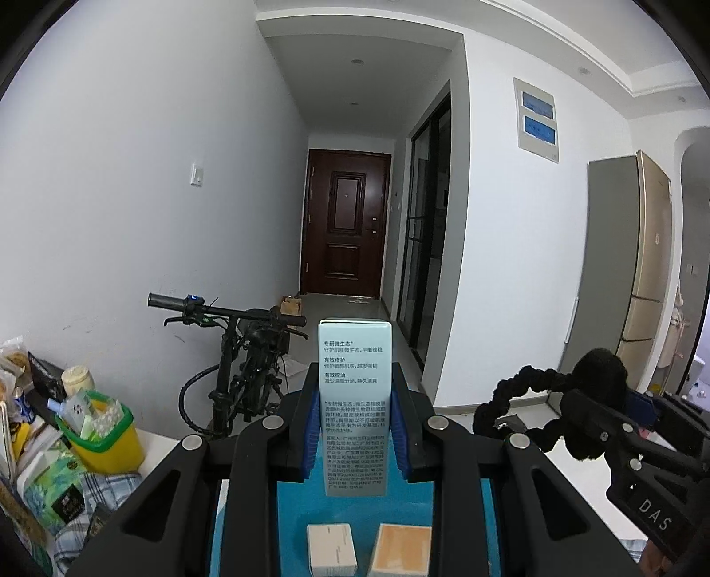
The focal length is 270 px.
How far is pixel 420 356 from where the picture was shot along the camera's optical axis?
2.313m

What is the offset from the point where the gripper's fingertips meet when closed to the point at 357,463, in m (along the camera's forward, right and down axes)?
(-0.030, 0.002, 0.034)

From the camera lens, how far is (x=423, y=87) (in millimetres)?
1847

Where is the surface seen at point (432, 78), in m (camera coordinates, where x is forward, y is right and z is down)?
(1.635, 0.647, -1.823)

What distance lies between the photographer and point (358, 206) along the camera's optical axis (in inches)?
148.55

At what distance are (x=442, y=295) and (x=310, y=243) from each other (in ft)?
8.969

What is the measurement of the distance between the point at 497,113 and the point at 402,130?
213.5cm

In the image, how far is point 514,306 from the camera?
4.524ft

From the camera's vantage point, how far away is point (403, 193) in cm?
293.5

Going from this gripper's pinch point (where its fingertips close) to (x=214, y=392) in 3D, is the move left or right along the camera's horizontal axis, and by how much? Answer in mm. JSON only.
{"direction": "left", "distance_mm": 414}

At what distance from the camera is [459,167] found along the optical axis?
1318mm

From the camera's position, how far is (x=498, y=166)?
1.176 meters

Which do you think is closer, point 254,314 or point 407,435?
point 407,435

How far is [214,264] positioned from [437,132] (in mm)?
2029

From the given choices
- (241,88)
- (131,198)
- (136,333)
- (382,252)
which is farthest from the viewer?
(382,252)

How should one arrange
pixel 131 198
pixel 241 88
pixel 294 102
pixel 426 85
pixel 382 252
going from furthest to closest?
pixel 382 252 > pixel 294 102 > pixel 426 85 > pixel 241 88 > pixel 131 198

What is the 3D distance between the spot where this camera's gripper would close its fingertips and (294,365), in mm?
1983

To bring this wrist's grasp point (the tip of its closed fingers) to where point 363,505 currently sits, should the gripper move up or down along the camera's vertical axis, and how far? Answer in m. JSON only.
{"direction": "down", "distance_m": 0.219}

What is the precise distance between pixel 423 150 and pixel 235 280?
2100 mm

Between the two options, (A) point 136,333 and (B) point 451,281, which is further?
(B) point 451,281

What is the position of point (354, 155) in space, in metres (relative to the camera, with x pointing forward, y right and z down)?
(3.552, 0.003, -2.077)

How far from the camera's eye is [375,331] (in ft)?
0.327

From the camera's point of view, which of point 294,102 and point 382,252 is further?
point 382,252

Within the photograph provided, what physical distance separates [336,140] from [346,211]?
1100 mm

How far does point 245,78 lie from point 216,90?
1.271ft

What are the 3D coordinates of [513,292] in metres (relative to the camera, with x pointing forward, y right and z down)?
(1.356, 0.901, -0.042)

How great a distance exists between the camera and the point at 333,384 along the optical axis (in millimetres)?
99
